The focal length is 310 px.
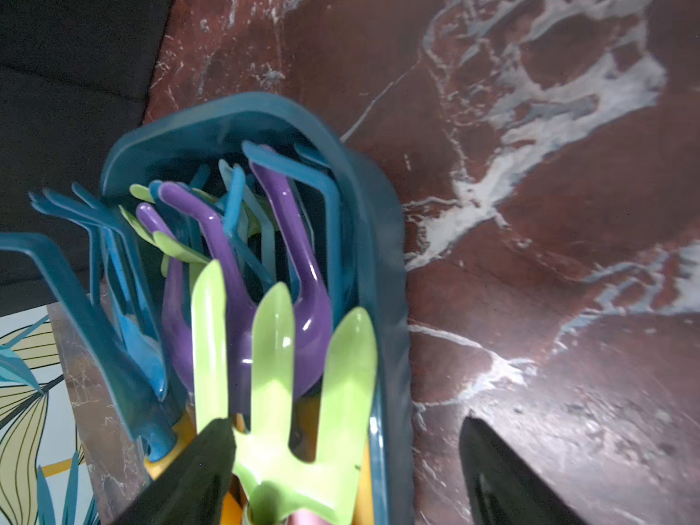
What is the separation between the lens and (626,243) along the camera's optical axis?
0.11 metres

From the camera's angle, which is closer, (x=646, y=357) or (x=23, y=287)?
(x=646, y=357)

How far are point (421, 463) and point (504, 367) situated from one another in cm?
7.2

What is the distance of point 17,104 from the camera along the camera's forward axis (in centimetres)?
17.1

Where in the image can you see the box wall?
(390,273)

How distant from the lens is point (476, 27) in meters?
0.12

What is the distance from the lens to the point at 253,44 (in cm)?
17.4

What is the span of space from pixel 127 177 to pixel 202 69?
0.320ft

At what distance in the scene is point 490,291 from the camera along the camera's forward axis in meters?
0.14

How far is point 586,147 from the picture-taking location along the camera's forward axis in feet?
0.37

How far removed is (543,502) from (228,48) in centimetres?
23.5

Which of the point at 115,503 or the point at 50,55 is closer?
the point at 50,55

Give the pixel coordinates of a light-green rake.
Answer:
[279, 415]

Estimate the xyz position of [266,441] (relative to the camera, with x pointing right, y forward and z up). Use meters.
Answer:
(-0.030, 0.109, -0.059)

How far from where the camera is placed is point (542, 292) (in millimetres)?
128

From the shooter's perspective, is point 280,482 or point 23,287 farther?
point 23,287

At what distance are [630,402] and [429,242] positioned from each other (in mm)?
95

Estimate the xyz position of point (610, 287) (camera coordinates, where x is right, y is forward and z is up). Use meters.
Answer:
(0.097, 0.117, -0.009)

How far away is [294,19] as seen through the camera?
0.16 meters
